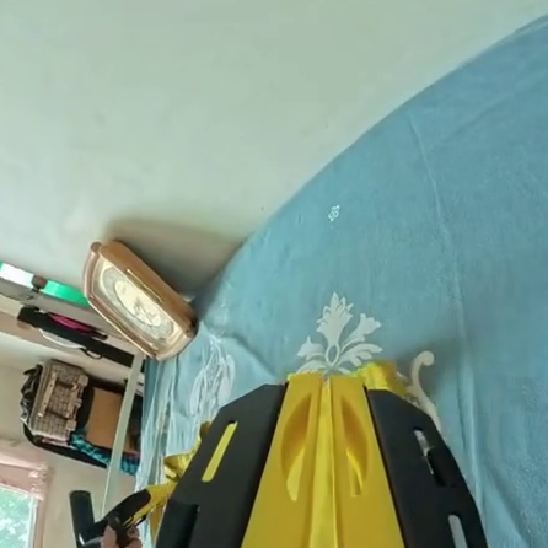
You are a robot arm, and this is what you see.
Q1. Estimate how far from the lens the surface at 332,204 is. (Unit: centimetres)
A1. about 55.4 cm

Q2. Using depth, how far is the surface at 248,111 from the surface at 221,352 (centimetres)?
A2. about 48.3 cm

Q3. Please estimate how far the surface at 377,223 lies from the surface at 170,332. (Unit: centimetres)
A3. about 85.1 cm

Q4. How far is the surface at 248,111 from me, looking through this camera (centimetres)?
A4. about 60.2 cm

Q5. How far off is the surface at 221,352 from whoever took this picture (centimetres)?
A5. about 74.4 cm

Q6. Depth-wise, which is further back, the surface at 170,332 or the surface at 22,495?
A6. the surface at 22,495

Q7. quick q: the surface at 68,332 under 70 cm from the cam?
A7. nope

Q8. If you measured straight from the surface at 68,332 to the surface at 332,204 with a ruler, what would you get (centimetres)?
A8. about 126.3 cm

